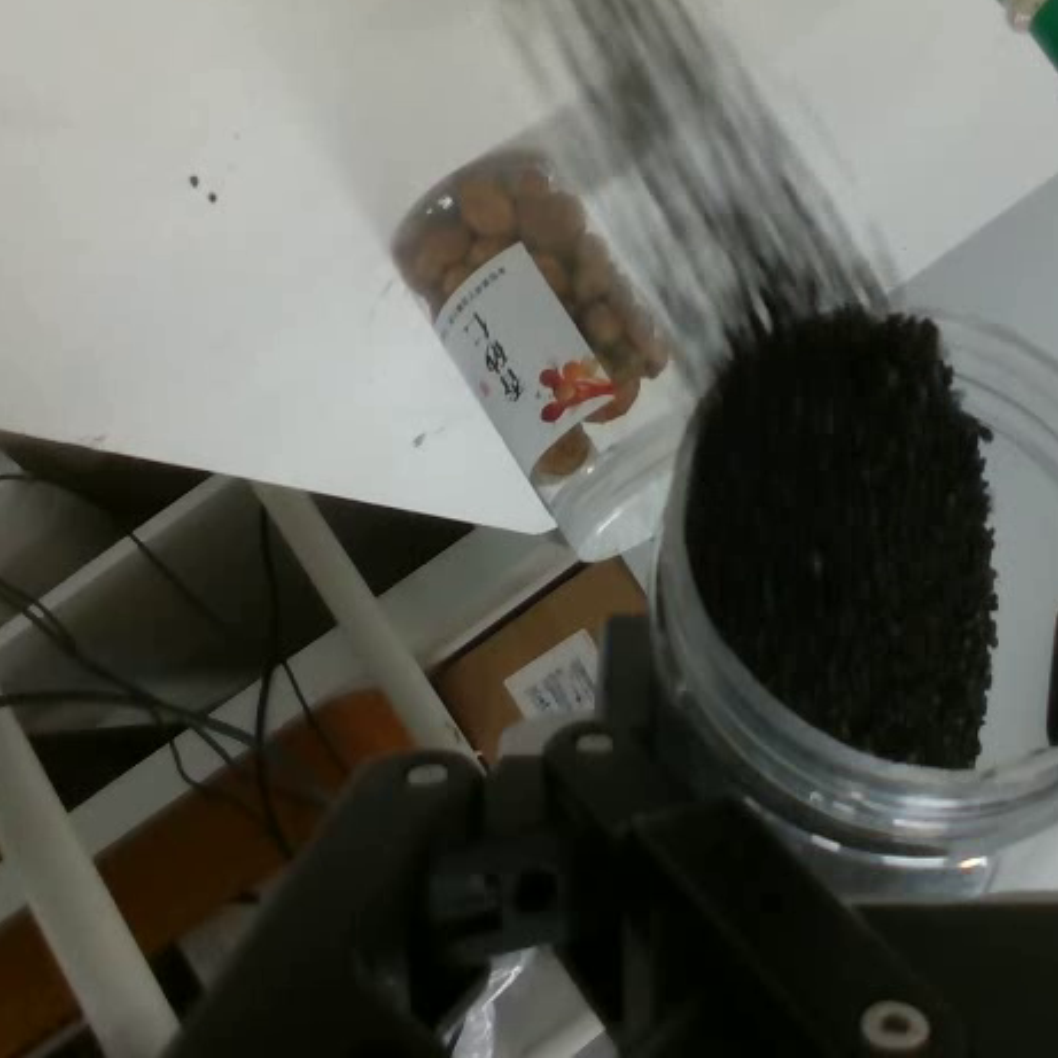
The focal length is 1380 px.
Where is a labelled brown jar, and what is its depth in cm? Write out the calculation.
Location: (561, 352)
Edge pixels: (478, 399), (642, 301)
Size in the image = √((642 − 478)² + (399 − 301)²) = 191 px
Actual size ≈ 6.0 cm
Depth = focal length × actual size ÷ size in the image = 1380 × 6.0 ÷ 191 = 43.4 cm
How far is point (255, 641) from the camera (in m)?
1.531
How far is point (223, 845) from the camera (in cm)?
129.2
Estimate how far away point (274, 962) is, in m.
0.109
